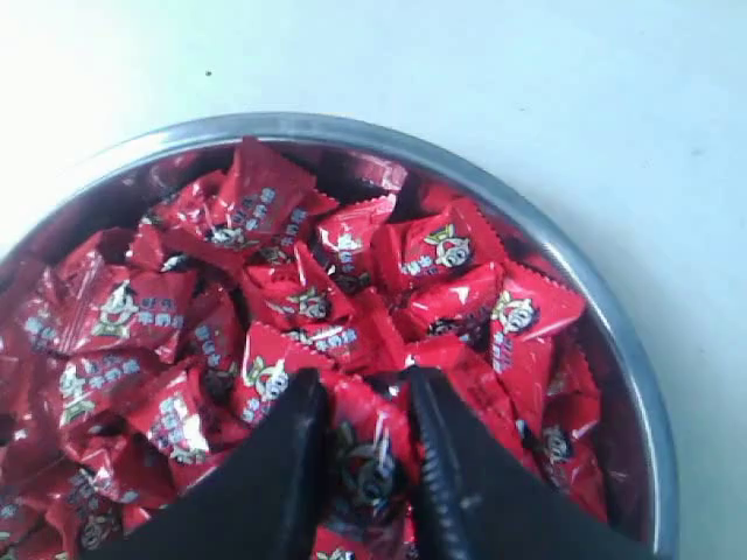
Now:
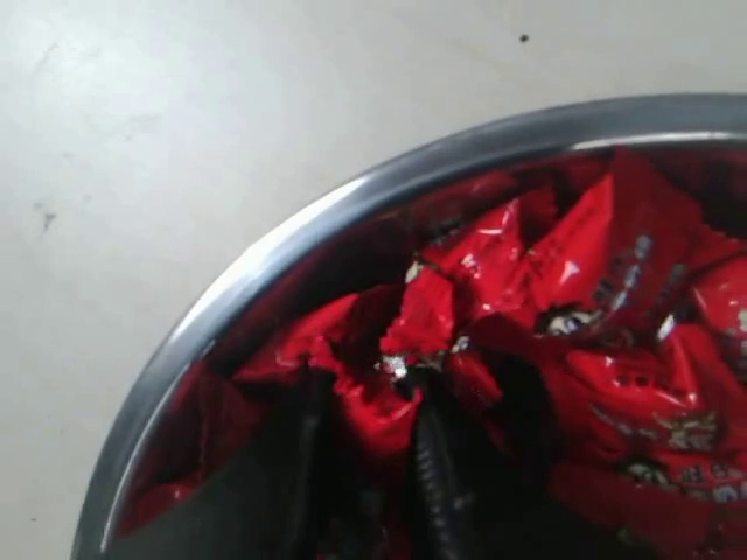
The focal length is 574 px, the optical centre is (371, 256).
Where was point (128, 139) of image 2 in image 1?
out of view
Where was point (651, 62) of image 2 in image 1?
[291, 86]
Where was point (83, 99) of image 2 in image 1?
out of view
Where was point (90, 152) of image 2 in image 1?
out of view
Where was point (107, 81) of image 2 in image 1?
out of view
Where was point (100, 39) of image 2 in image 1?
out of view
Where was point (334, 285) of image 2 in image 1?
[80, 231]
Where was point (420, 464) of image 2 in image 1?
on the gripper
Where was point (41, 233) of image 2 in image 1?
out of view
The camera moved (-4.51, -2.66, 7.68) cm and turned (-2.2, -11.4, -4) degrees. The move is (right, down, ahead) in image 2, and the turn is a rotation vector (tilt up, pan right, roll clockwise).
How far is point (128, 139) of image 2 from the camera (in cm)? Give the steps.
Same point in image 1: out of view, so can't triangulate
Estimated depth ≈ 16.4 cm
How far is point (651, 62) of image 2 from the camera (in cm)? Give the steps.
Same point in image 1: (291, 86)
Lens distortion: small
Corrected for the turn = (291, 86) rotated by (2.2, 11.4, 4) degrees = (418, 62)
Parallax in x = 418 - 651 = -233 px
Pixels from centre = 418 - 371 = 47 px
Depth = (focal length * move right - pixels from centre * move ahead) / parallax = (574 * (-4.51) - 47 * 7.68) / (-233) = (-2588.74 - 360.96) / (-233) = -2949.7 / (-233) = 12.7 cm
